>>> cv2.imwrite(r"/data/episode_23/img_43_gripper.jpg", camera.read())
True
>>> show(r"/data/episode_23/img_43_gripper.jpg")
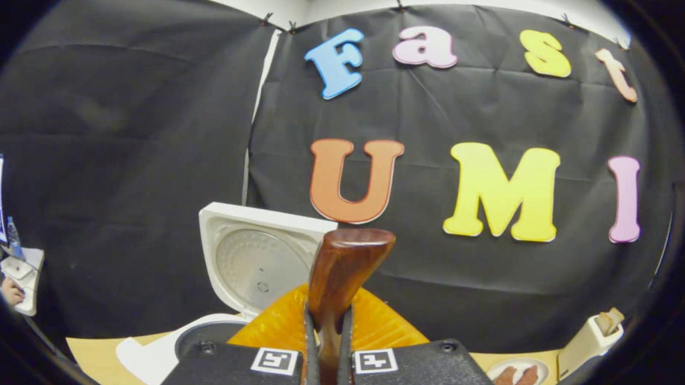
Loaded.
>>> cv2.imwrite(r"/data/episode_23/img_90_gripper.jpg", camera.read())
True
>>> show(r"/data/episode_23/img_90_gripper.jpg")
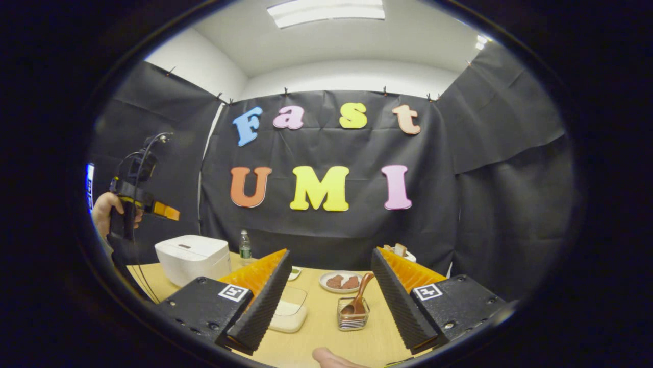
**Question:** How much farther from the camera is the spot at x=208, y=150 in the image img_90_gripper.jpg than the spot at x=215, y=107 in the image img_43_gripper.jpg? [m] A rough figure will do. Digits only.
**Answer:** 0.23

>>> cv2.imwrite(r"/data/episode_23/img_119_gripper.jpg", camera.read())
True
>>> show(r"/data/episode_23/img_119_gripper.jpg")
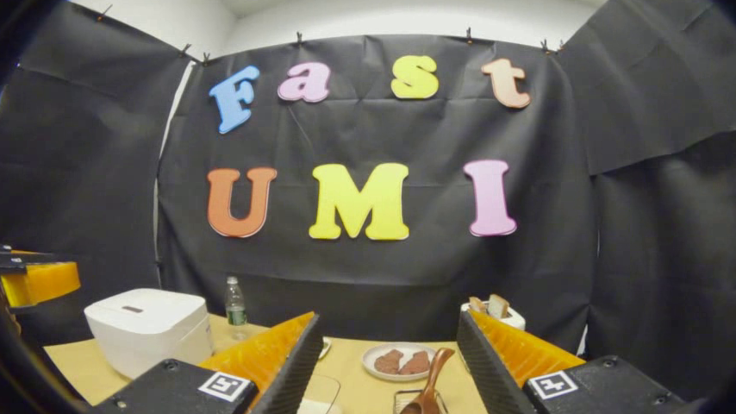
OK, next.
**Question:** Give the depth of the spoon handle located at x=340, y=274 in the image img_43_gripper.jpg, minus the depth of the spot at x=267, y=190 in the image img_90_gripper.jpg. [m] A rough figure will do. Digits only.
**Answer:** -0.92

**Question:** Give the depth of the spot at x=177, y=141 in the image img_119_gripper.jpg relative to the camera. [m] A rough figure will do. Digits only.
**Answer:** 1.05

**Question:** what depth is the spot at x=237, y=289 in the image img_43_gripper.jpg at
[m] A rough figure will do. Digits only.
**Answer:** 0.37

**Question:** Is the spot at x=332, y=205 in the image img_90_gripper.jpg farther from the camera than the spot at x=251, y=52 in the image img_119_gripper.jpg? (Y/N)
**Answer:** N

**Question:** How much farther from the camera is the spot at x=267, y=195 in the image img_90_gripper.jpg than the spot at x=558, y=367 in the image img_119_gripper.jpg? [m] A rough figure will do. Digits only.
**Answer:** 0.94

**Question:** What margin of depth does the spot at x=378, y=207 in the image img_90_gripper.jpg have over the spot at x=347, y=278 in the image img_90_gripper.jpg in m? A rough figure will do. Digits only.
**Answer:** 0.28

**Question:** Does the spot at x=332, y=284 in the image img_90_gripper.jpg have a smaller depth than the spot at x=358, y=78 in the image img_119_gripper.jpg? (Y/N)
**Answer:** Y

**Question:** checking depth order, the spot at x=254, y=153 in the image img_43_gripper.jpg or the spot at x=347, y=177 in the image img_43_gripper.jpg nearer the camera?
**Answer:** spot at x=347, y=177 in the image img_43_gripper.jpg

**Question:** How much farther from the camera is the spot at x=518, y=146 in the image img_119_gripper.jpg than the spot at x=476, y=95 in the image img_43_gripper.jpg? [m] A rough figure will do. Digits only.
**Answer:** 0.28

